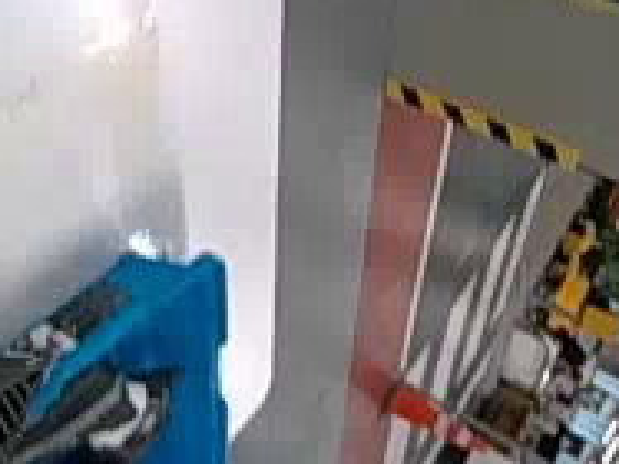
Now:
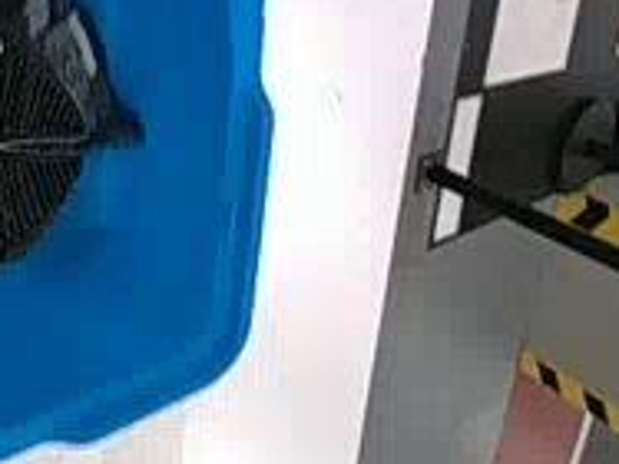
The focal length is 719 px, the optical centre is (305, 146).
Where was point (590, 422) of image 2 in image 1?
[450, 133]
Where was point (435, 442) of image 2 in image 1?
[321, 170]
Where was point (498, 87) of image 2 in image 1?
out of view
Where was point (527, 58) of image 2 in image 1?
out of view
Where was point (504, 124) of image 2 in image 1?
out of view
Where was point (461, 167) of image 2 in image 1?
out of view
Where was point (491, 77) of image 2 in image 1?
out of view
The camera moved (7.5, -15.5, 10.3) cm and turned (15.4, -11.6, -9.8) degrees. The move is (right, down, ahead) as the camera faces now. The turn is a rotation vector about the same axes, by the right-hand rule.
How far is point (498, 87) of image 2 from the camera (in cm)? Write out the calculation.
Same point in image 1: out of view, so can't triangulate
Depth ≈ 193.1 cm
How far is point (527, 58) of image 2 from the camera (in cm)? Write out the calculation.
Same point in image 1: out of view, so can't triangulate
Depth ≈ 198.0 cm
